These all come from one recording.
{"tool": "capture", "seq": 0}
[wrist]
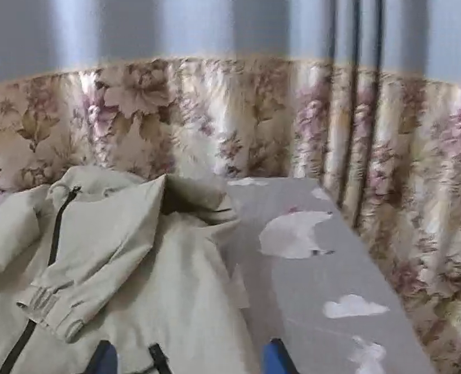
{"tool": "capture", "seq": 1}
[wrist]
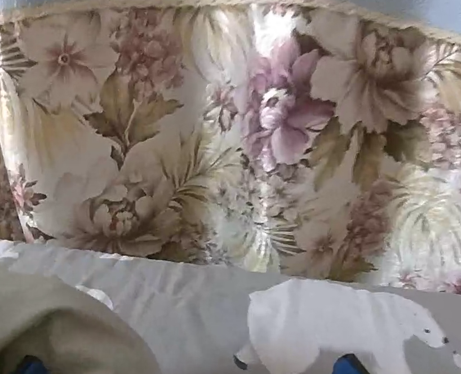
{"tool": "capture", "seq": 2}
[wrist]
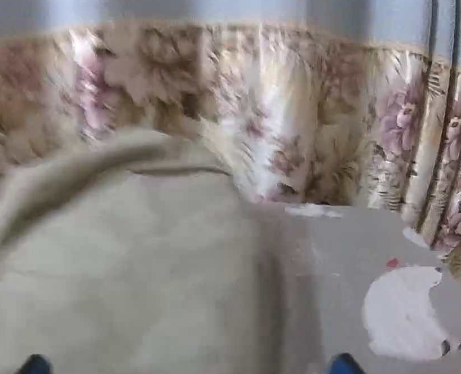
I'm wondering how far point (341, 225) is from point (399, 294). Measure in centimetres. 13.3 cm
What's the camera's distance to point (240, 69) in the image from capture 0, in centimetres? 64.4 cm
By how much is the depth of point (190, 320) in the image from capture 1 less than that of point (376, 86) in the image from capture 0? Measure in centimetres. 41.9 cm
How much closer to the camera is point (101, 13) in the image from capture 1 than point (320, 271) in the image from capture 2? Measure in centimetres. 4.6 cm
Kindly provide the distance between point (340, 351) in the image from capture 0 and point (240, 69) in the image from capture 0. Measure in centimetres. 52.2 cm
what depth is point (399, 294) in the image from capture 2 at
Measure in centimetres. 30.4 cm
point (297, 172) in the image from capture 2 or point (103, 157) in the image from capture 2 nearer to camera point (103, 157) in the image from capture 2
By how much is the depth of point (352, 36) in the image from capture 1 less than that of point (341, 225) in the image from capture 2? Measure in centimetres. 14.5 cm
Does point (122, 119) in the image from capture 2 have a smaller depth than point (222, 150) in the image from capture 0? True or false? true
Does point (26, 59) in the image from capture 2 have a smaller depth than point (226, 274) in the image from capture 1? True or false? false
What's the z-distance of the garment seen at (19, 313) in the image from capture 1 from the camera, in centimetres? 9.9 cm
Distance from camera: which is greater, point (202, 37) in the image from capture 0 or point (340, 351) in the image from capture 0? point (202, 37) in the image from capture 0
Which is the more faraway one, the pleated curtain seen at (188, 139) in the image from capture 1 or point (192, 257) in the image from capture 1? point (192, 257) in the image from capture 1
